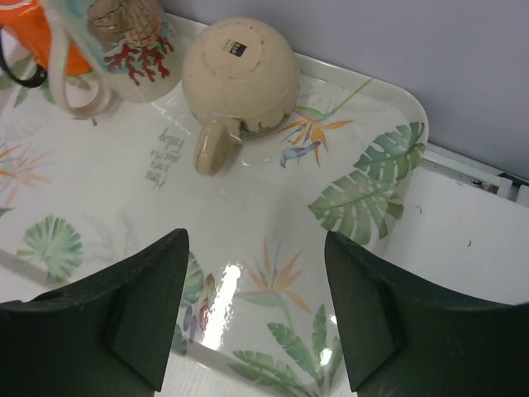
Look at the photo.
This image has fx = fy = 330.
**Question:** Turning the picture a quarter turn counterclockwise, is the coral-print mug @ (132,41) then below or above the orange mug @ (33,41)?
**Answer:** above

**Question:** Leave the leftmost of the two items and take the other. Which one gets taken, the upside-down beige mug @ (240,78) or the orange mug @ (33,41)?
**Answer:** the upside-down beige mug

**Question:** If the next step is grabbing the coral-print mug @ (132,41), which way, right or left in the camera image, should the gripper head?
**Answer:** left

**Question:** Moving the floral tray @ (388,99) away from the photo's centre by pulling: which side is the puller on, left or right?
**Answer:** right

